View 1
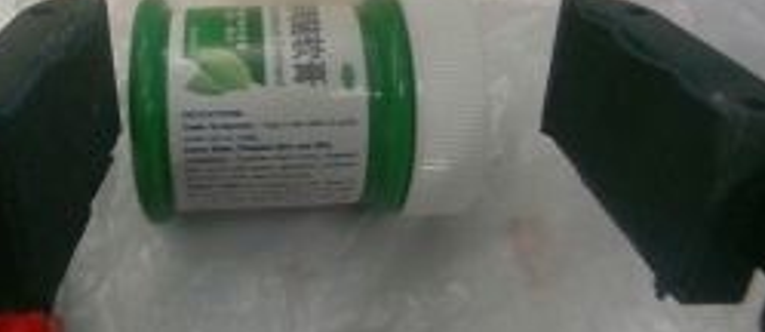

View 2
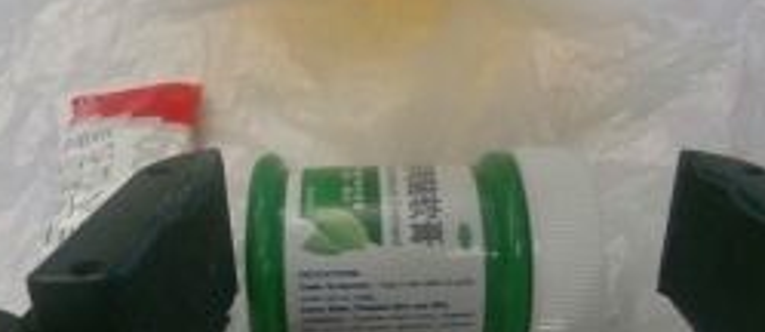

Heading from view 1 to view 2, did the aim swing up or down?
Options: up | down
up
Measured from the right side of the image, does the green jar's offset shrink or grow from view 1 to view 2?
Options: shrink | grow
shrink
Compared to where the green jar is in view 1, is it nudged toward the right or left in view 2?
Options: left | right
right
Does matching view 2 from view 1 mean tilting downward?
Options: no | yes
no
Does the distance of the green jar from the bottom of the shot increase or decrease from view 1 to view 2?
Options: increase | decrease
decrease
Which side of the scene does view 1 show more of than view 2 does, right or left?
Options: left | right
right
